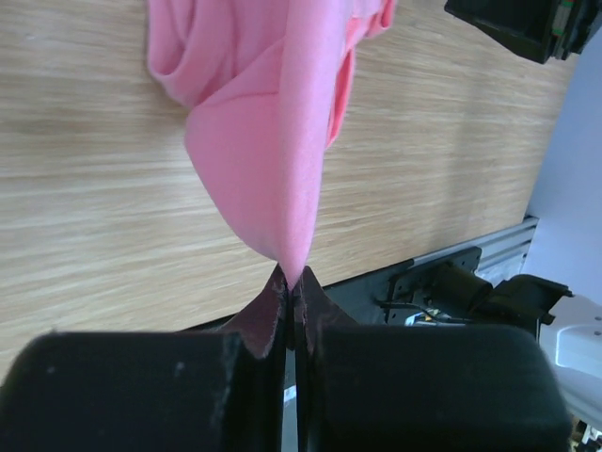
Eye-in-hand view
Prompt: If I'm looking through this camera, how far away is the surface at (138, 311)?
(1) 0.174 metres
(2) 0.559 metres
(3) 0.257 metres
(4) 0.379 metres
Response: (3) 0.257 metres

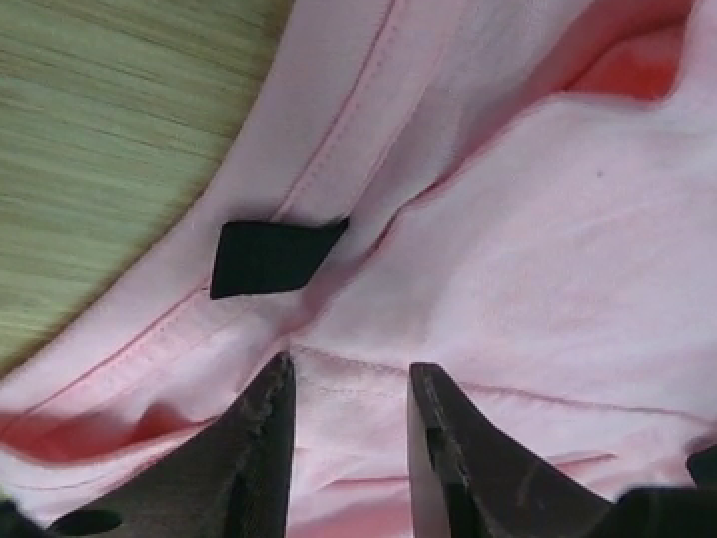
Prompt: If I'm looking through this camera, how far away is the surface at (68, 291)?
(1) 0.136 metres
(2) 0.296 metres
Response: (1) 0.136 metres

